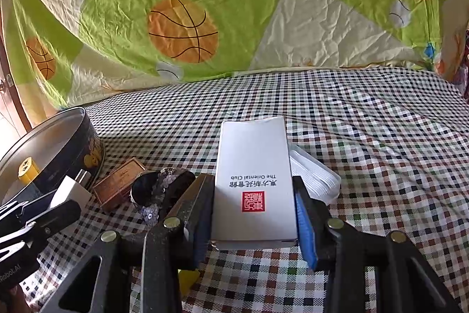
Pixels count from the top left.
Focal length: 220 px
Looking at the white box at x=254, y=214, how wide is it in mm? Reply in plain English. roughly 39 millimeters
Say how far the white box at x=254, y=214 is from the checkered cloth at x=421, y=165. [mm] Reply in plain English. The distance is about 212 millimeters.
